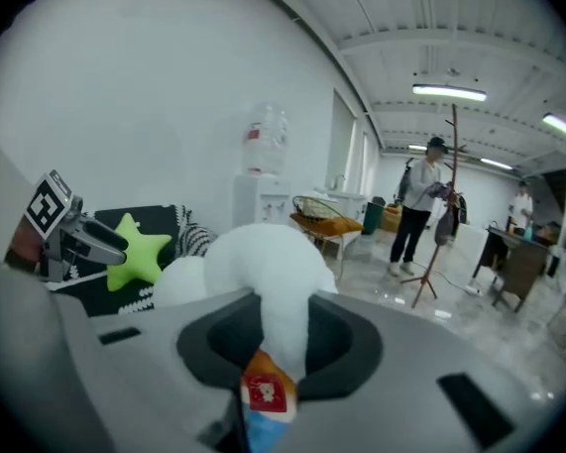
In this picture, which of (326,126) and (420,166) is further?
(326,126)

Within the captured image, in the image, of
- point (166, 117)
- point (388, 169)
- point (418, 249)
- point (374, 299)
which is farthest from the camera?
point (388, 169)

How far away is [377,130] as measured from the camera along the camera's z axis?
354.5 cm

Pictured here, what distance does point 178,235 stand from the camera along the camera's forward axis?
27.82 inches

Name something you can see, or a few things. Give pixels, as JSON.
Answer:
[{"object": "pillow", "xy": [264, 260]}]

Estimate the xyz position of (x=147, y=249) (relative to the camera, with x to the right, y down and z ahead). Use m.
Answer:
(-0.548, 0.101, 0.494)

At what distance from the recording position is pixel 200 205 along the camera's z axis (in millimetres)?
869

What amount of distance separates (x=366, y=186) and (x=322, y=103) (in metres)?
3.313

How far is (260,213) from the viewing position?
0.886m

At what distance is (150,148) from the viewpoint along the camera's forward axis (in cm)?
56.8

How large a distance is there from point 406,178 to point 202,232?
1.958 meters

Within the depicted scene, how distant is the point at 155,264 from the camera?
0.508 meters

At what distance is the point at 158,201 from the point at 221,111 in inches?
26.43

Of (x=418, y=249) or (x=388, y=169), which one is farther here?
(x=388, y=169)

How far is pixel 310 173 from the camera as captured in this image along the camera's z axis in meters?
1.671

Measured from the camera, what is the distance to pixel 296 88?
1.167 metres

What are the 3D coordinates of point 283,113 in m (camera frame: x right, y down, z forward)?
(0.005, -0.742, 0.846)

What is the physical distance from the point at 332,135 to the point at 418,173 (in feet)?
4.177
